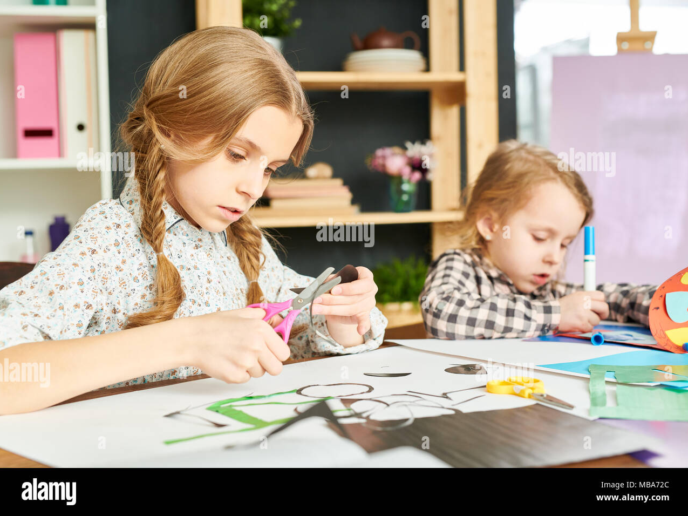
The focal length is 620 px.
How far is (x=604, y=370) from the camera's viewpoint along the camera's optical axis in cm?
76

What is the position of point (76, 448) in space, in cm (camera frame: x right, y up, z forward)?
(-22, -16, 52)

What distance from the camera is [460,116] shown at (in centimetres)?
240

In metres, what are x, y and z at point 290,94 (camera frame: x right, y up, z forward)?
(-0.08, 0.25, 0.96)

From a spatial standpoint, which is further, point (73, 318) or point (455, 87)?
point (455, 87)

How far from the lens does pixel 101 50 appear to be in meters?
1.82

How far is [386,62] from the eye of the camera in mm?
2041

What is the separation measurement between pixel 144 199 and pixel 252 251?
0.86 ft

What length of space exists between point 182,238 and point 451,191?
4.97 feet

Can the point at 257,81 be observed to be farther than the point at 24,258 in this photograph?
No

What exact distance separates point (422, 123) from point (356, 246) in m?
0.54

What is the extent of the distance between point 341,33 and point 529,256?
1359mm

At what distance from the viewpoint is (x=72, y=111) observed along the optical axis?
1855 millimetres

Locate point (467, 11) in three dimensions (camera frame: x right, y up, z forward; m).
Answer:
(0.41, 0.82, 2.05)

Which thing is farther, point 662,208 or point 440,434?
point 662,208

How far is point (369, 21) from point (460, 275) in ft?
4.54

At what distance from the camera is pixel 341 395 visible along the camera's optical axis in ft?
2.17

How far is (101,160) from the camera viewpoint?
1.86 metres

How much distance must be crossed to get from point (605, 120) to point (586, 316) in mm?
1066

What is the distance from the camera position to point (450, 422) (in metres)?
0.56

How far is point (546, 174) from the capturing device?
1.37 metres
